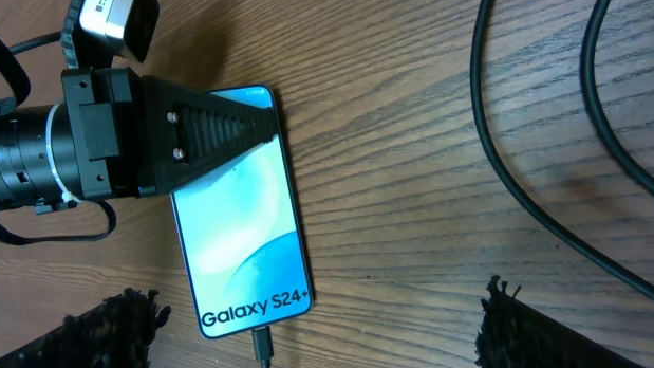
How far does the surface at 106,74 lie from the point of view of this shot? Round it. around 17 cm
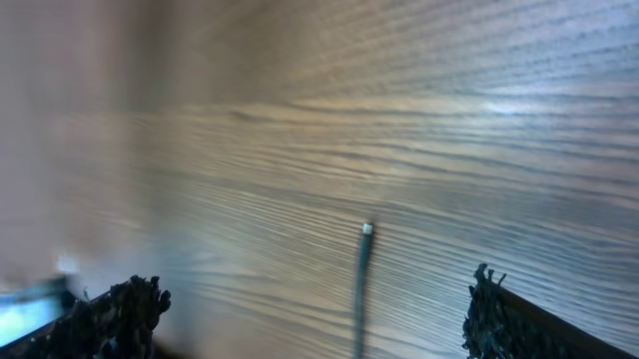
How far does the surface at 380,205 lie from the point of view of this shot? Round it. around 22 cm
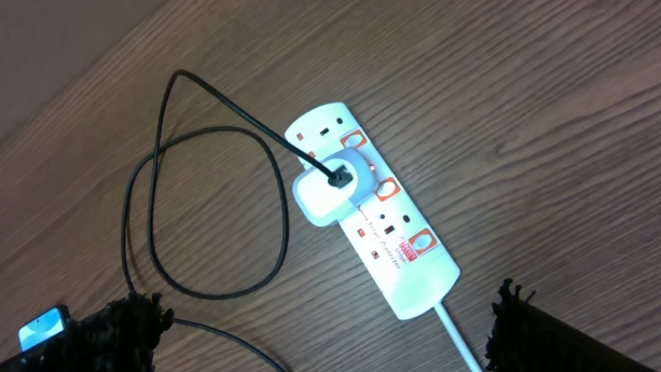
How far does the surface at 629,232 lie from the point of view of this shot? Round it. around 27 cm
